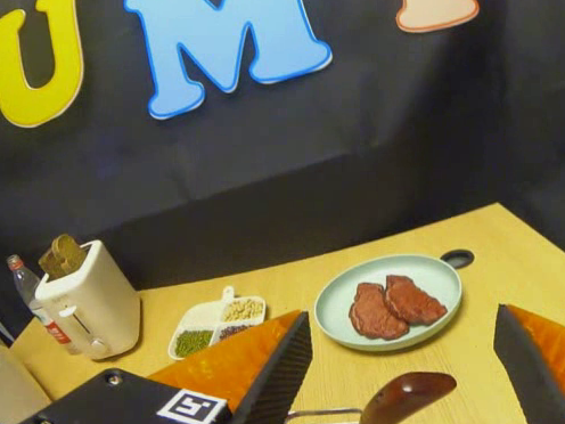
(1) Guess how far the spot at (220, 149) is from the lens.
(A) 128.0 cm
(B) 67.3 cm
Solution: B
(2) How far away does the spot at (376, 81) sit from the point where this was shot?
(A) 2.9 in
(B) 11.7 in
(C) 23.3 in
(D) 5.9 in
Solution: C
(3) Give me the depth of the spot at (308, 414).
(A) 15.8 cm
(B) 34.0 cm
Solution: B
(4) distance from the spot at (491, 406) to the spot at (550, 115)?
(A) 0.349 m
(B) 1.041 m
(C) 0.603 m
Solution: C
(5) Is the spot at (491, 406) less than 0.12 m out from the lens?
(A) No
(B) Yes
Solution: A
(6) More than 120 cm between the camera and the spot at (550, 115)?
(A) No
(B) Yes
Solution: A
